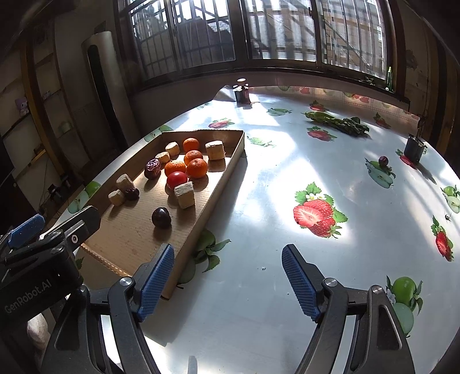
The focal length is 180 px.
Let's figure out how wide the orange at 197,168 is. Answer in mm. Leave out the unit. 33
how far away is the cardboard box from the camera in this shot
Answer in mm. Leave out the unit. 205
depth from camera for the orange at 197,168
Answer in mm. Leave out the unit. 264
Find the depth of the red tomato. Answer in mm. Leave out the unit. 247
